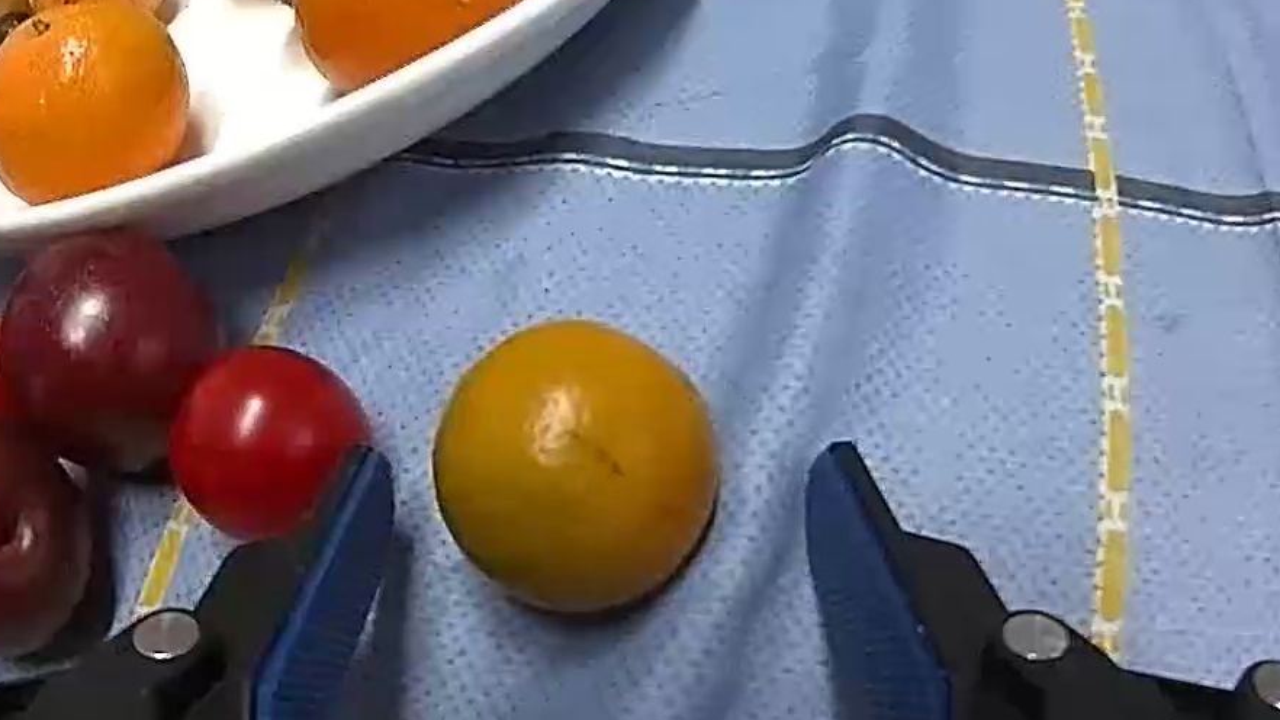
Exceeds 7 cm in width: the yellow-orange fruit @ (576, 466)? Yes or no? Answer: No.
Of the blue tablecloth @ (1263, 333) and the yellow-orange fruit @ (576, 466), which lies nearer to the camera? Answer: yellow-orange fruit
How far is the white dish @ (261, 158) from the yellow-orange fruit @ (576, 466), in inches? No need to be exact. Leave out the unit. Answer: 3
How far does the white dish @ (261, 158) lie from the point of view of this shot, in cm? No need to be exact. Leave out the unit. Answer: 14
